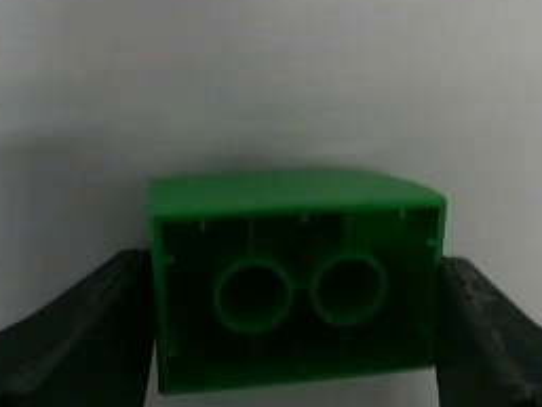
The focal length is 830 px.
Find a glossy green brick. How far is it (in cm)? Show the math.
Location: (294, 218)
Endpoints: (154, 285), (434, 274)
Apparent size = √((434 − 154)² + (285 − 274)²) = 280 px
True size ≈ 4.6 cm
Depth = focal length × true size / apparent size = 830 × 4.6 / 280 = 13.6 cm
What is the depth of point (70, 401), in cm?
9.9
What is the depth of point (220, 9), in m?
0.140
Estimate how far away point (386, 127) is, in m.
0.153
